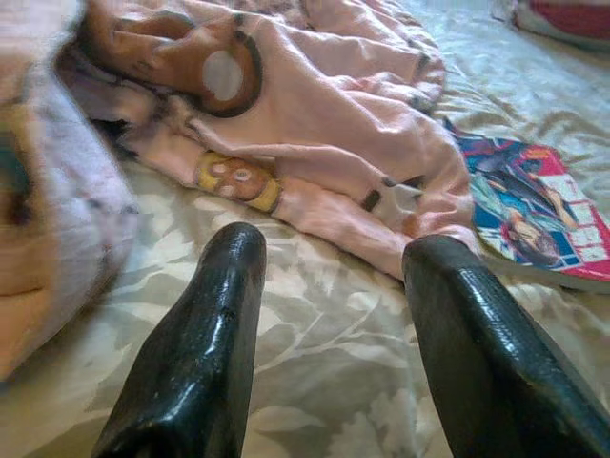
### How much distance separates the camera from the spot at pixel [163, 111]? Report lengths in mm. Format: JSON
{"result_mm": 318}

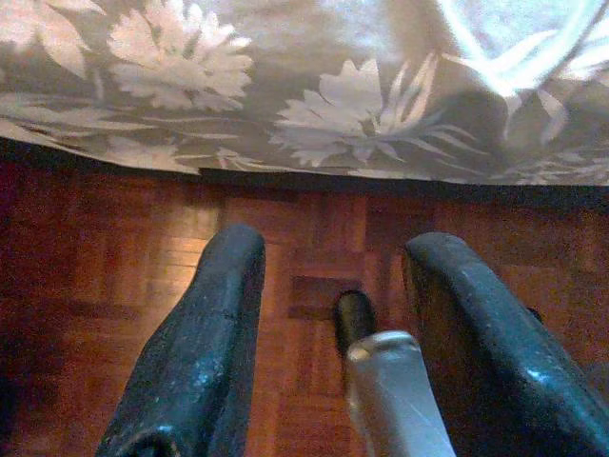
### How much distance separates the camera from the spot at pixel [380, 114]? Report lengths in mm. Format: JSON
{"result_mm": 313}

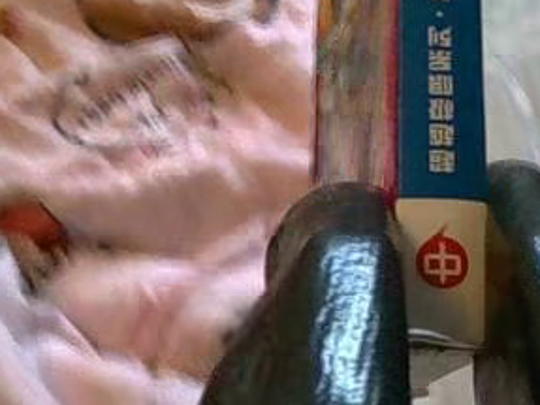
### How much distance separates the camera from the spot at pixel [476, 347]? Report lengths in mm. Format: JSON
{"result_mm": 77}

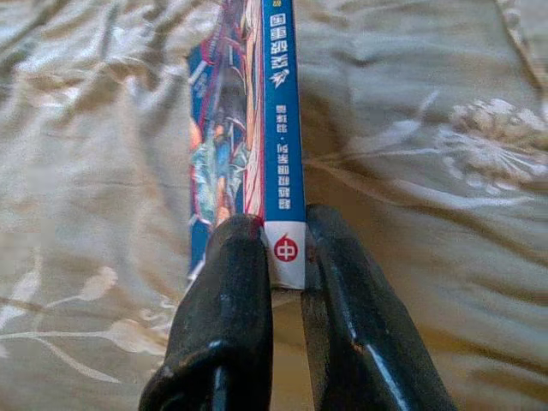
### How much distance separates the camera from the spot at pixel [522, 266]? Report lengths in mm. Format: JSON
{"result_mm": 169}

